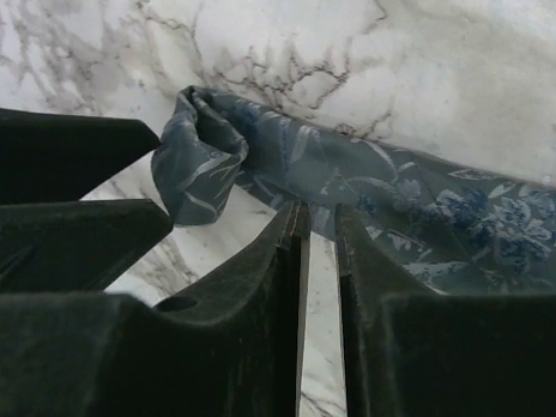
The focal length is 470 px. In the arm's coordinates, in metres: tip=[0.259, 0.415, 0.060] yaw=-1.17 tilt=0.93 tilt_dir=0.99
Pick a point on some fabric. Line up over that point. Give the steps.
Fabric: pixel (471, 231)
Where the gripper would land: (368, 198)
Error right in the image ≈ 0.038 m
Error up in the image ≈ -0.005 m
Image right, in the arm's axes = (cos(yaw), sin(yaw)) = (cos(-1.17), sin(-1.17)) = (0.390, -0.921)
Image up, in the arm's axes = (-sin(yaw), cos(yaw)) = (0.921, 0.390)
Move = error right * image right + error up * image up = 0.038 * (0.390, -0.921) + (-0.005) * (0.921, 0.390) = (0.010, -0.037) m
Target = tip + move = (0.259, 0.415) + (0.010, -0.037) = (0.269, 0.378) m
Distance to move = sqrt(0.010^2 + (-0.037)^2) = 0.038 m
Lined up before moving (within 0.02 m)? 0.038 >= 0.02, so no
